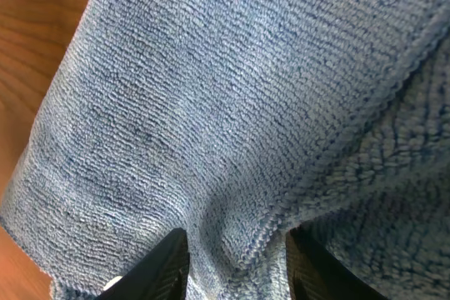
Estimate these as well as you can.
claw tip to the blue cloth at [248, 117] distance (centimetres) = 4.6
